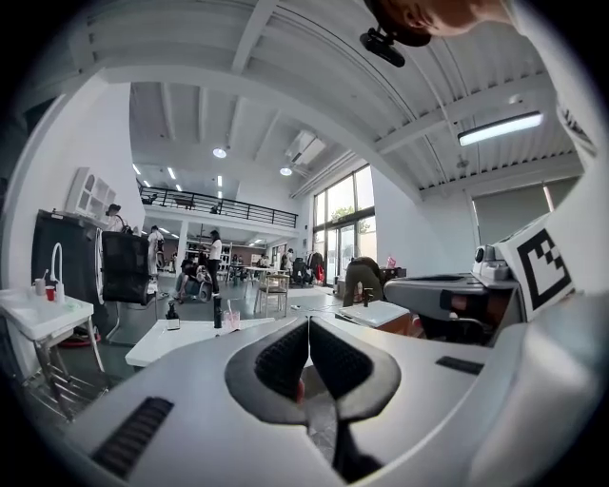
Depth to the spot at pixel [345, 231], please. I need it in meters. 5.06
Estimate depth: the spot at pixel [404, 273]. I need it in meters. 2.60
How far back from the lens is the spot at pixel [425, 185] in meters? 2.51
Work out which of the spot at pixel [415, 144] and the spot at pixel [335, 206] is closer to the camera. spot at pixel [415, 144]
Estimate the distance between the camera and the spot at pixel [322, 251]. I need it in meters. 5.85
What distance is the spot at pixel [206, 141] from the camera at in meters? 4.09
